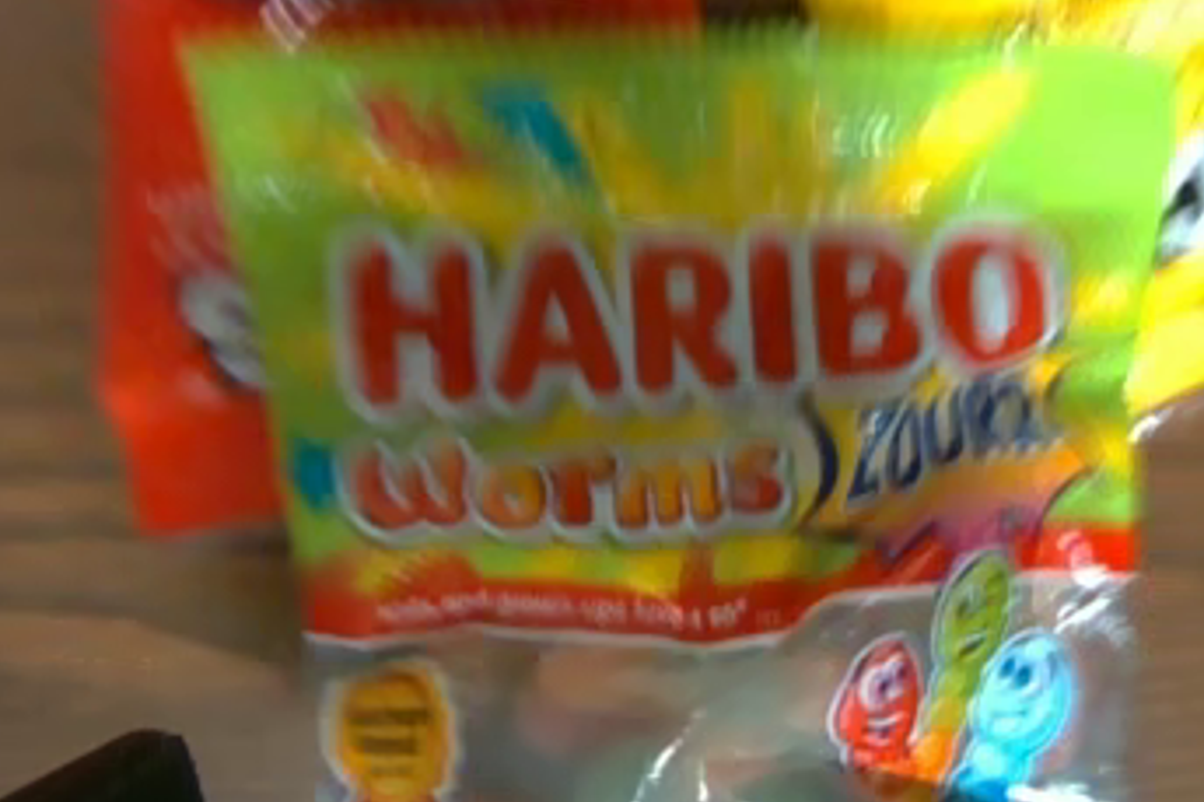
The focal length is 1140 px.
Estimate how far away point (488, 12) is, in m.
0.161
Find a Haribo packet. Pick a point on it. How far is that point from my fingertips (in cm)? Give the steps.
Where the fingertips would meet: pixel (704, 801), depth ≈ 9.5 cm
Haribo packet: pixel (701, 292), depth ≈ 16.5 cm
Ahead = object depth - fingertip depth = 16.5 - 9.5 = 7.0 cm
Right of the fingertips ≈ -0.1 cm
Down from the fingertips ≈ -4.9 cm
Distance = √(ahead² + right² + down²) = √(7.0² + (-0.1)² + (-4.9)²) = 8.5 cm
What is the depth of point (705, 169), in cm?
16.4
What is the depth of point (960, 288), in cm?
17.3
